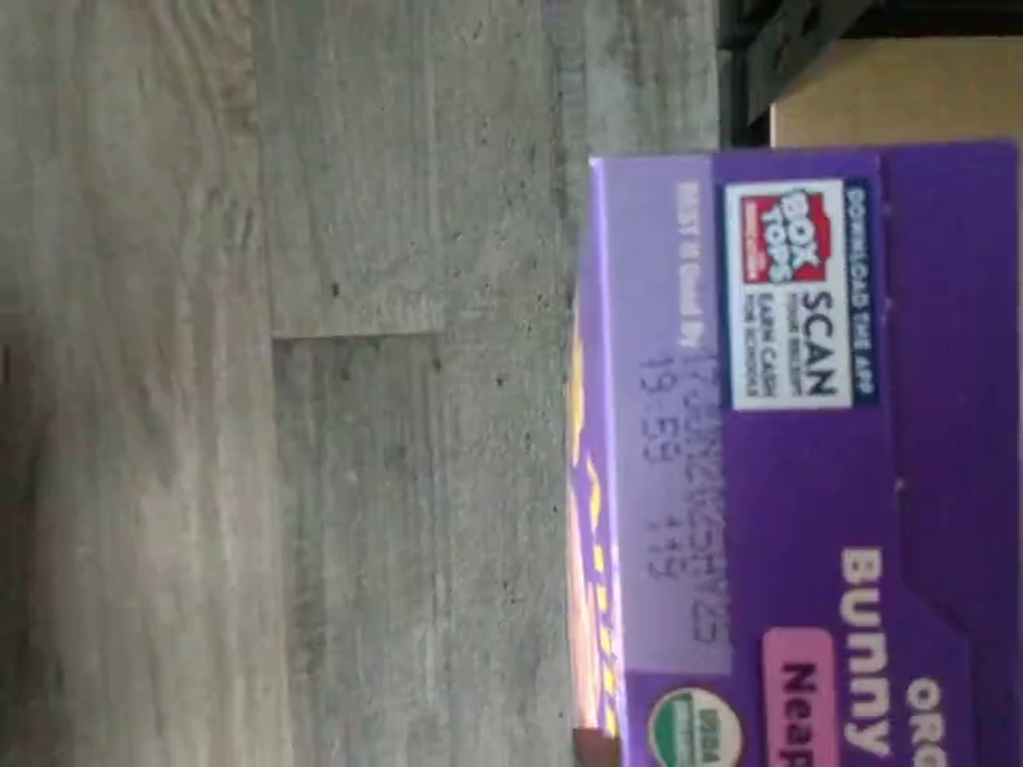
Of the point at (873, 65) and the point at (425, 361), the point at (425, 361) is lower.
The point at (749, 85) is 4 cm above the floor.
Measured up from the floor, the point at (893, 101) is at 7 cm.
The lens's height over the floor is 48 cm.
